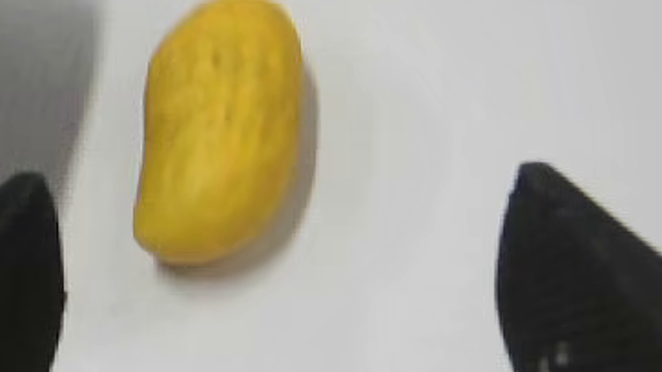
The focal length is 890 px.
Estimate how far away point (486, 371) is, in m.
0.317
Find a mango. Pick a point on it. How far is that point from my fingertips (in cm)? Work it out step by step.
Where the fingertips would meet: at (287, 245), depth ~ 12.1 cm
Mango: at (223, 126), depth ~ 31.5 cm
Ahead = object depth - fingertip depth = 31.5 - 12.1 = 19.4 cm
Right of the fingertips ~ -2.4 cm
Down from the fingertips ~ -0.1 cm
Distance = sqrt(ahead**2 + right**2 + down**2) = sqrt(19.4**2 + (-2.4)**2 + (-0.1)**2) = 19.5 cm
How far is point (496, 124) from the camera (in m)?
0.380
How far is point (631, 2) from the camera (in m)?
0.427
